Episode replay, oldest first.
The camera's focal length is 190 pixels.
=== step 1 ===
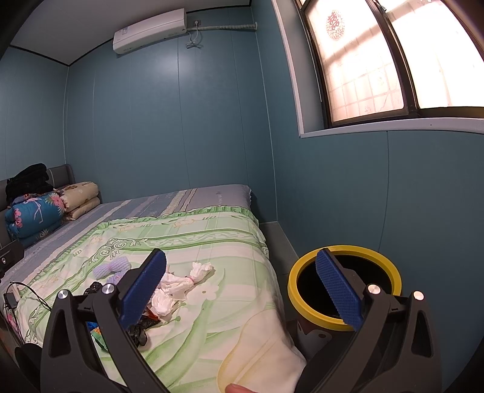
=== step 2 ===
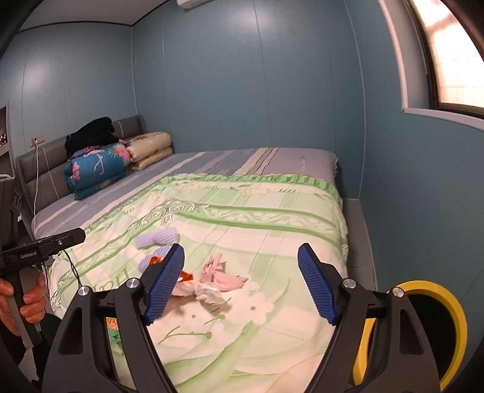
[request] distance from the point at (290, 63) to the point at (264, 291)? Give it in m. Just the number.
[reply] 1.66
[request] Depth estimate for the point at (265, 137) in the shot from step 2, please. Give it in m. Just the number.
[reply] 1.67
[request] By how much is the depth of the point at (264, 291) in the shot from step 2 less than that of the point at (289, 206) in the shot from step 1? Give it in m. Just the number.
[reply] 1.13
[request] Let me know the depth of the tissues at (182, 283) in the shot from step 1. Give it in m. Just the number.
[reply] 0.40
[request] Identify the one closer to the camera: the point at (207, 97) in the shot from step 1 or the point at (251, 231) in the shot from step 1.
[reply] point at (251, 231) in the shot from step 1
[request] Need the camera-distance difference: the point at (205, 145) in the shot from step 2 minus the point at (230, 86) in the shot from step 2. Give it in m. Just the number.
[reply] 0.41
